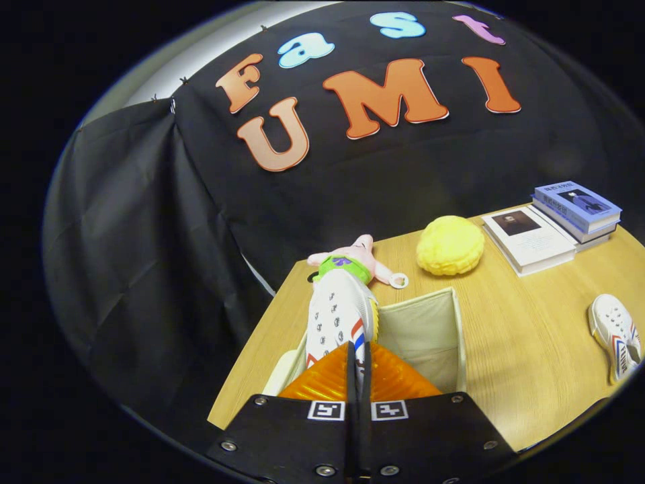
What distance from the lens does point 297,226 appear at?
938 millimetres

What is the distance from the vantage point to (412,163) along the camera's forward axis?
650 mm

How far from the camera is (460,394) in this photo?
5.4 cm

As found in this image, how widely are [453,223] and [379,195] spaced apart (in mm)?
362

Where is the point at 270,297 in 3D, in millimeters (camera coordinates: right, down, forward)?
(-278, 323, 1091)

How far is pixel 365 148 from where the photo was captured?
0.672 meters

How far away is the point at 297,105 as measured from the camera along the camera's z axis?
0.648m

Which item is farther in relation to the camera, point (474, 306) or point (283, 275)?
point (283, 275)

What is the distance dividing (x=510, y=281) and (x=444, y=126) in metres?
0.577

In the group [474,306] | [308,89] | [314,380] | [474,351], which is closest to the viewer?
[314,380]

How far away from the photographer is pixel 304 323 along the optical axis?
537mm

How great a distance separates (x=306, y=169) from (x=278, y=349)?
681 millimetres

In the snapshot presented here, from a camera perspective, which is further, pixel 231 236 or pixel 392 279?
pixel 231 236

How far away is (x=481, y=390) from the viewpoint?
0.178m

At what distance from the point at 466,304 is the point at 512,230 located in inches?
10.64

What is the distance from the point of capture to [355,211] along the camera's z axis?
2.680 feet

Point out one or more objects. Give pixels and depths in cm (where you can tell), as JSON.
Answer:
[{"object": "open storage box", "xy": [459, 336]}, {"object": "table", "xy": [529, 363]}, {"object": "white shoe", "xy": [338, 312], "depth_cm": 16.6}]

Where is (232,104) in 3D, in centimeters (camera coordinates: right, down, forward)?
(-42.4, -67.0, 70.6)
